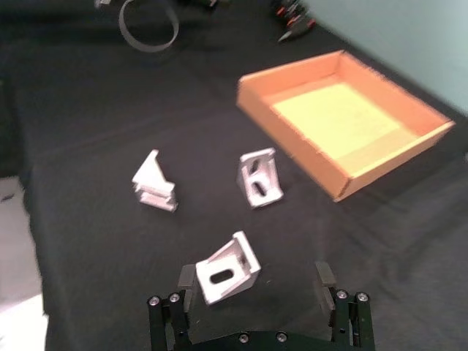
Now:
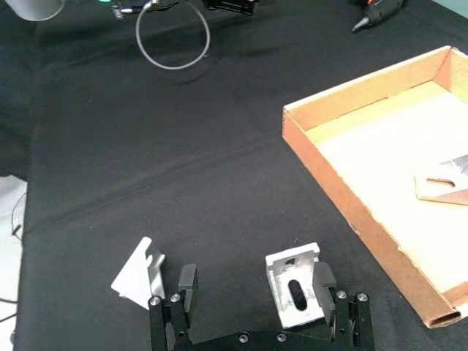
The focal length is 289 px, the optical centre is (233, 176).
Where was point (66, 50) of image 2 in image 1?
[34, 31]
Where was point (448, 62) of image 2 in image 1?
[340, 62]
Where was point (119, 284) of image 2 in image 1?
[140, 177]
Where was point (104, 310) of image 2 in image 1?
[118, 210]
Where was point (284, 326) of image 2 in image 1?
[254, 205]
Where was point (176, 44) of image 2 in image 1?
[142, 37]
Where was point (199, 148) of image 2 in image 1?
[176, 109]
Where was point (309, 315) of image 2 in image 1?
[269, 199]
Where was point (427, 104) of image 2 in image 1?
[329, 88]
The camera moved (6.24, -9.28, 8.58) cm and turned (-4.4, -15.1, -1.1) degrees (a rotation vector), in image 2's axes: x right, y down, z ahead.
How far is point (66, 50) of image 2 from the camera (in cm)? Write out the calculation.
In image 1: (34, 31)
Lens distortion: small
Without the rotation = (34, 31) rotated by (4.4, 15.1, 1.1) degrees = (128, 20)
Disparity in x = 128 - 66 = 62 px
Pixels from centre = 128 - 233 = -105 px
Depth = (focal length × move right - pixels from centre × move ahead) / disparity = (289 × 6.24 - (-105) × 8.58) / 62 = (1803.36 - (-900.9)) / 62 = 2704.26 / 62 = 43.6 cm
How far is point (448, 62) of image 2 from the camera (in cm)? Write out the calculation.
In image 1: (340, 62)
Lens distortion: small
Without the rotation = (340, 62) rotated by (4.4, 15.1, 1.1) degrees = (448, 18)
Disparity in y = 18 - 62 = -44 px
Pixels from centre = 18 - 176 = -158 px
Depth = (focal length × move down - pixels from centre × move ahead) / disparity = (289 × (-9.28) - (-158) × 8.58) / (-44) = (-2681.92 - (-1355.64)) / (-44) = -1326.28 / (-44) = 30.1 cm
